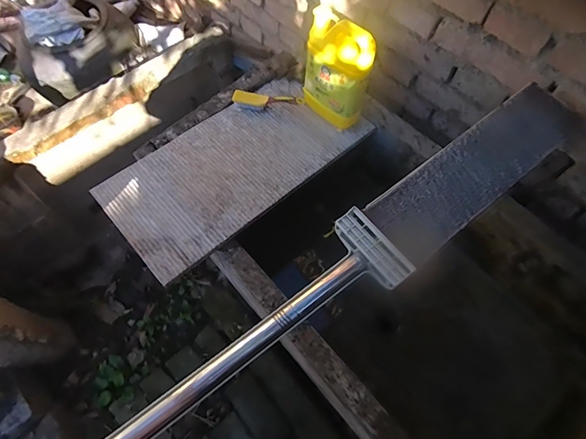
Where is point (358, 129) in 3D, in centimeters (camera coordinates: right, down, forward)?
(15.1, -21.0, 89.0)

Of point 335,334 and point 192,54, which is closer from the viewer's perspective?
point 335,334

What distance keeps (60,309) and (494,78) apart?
4.762ft

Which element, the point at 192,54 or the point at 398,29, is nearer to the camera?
the point at 398,29

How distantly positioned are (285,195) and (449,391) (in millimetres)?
549

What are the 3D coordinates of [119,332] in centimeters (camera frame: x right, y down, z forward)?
(-65.5, 42.5, 139.6)

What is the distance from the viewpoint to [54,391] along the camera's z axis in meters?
1.200

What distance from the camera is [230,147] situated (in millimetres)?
836

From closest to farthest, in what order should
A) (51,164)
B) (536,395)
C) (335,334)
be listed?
(536,395) → (335,334) → (51,164)

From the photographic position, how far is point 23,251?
4.180 ft

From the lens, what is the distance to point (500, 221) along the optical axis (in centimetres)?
80.4

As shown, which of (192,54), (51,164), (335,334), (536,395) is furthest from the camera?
(192,54)

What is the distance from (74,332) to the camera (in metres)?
1.316

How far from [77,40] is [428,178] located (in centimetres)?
130.3

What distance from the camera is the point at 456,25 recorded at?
0.749 meters

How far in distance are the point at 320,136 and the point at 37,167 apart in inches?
33.93

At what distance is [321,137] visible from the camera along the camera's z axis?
0.868 meters

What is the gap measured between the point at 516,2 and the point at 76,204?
53.38 inches

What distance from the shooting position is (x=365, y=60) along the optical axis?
732 millimetres

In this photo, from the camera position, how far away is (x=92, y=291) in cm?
144.0

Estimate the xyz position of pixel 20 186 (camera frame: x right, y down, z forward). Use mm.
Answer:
(-818, -98, 1098)

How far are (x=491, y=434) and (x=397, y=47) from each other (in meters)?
0.835

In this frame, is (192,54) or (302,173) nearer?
(302,173)
